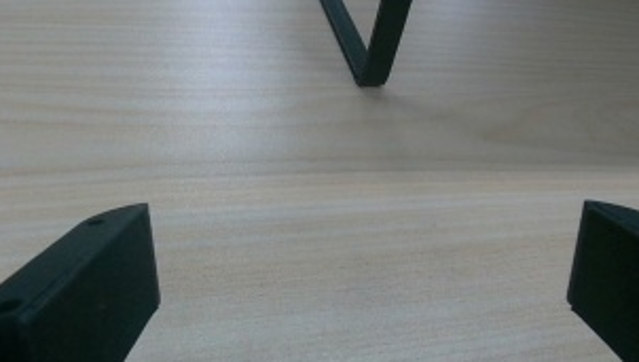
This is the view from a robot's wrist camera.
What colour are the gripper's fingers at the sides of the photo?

The gripper's fingers are black.

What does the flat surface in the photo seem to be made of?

It seems to be made of wood, or something with a wood-grain finish.

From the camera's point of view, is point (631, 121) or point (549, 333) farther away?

Point (631, 121).

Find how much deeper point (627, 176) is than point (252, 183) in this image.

0.037 meters.

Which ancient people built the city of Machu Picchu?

Machu Picchu was built by the Inca.

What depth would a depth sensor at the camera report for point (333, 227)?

0.162 meters.

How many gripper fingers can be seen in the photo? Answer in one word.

Two

